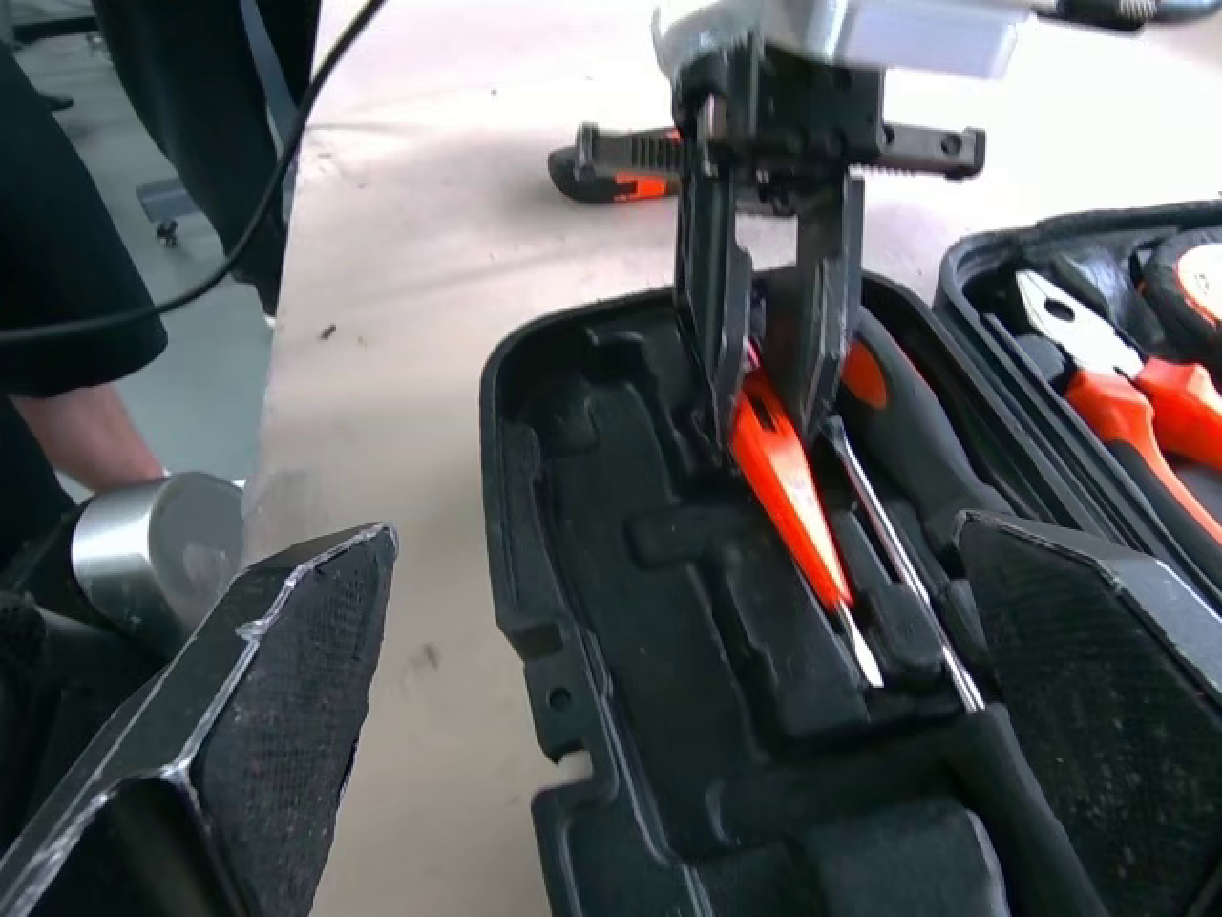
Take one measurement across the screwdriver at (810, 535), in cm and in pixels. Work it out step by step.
Actual size ≈ 8.0 cm
Edges: (741, 397), (881, 678)
Size in the image = √((881 - 741)² + (678 - 397)²) = 314 px
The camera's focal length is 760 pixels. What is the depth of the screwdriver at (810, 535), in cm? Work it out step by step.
Distance = focal length × actual size / size in the image = 760 × 8.0 / 314 = 19.4 cm
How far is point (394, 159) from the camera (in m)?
0.348
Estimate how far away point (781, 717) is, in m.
0.164
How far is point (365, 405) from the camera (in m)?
0.252
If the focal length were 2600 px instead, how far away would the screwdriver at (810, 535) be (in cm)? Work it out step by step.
Distance = focal length × actual size / size in the image = 2600 × 8.0 / 314 = 66.2 cm
